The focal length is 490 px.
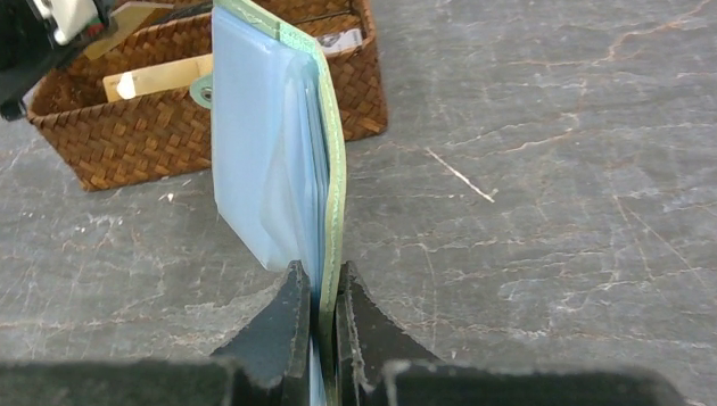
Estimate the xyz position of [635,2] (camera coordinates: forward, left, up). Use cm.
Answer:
(44.8, -24.3, 17.6)

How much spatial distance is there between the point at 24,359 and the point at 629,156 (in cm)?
42.2

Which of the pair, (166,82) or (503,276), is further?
(166,82)

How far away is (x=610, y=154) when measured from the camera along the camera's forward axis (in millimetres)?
343

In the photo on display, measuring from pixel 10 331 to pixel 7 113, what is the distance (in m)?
0.161

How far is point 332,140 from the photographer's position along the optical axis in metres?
0.119

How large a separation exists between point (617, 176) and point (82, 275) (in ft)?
1.227

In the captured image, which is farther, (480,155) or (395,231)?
(480,155)

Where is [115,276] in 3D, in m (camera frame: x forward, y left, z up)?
(0.335, 0.172, -0.052)

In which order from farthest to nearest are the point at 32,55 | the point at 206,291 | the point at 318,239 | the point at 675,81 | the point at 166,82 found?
the point at 166,82, the point at 675,81, the point at 206,291, the point at 32,55, the point at 318,239

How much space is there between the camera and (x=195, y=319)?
12.02 inches

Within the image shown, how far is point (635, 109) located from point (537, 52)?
0.095 m

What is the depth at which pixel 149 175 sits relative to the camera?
38.6 cm

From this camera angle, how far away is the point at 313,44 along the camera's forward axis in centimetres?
15.4

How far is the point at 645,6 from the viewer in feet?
1.453

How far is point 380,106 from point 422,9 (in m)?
0.175

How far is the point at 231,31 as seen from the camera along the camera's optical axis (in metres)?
0.180

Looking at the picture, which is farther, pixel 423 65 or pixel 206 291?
pixel 423 65

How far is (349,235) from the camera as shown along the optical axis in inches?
12.99

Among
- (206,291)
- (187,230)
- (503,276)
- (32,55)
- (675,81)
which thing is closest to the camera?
(32,55)

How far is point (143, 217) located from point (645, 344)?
1.105 ft

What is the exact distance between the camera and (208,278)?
0.324 meters

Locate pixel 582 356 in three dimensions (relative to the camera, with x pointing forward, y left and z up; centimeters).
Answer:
(26.0, -11.6, -8.0)
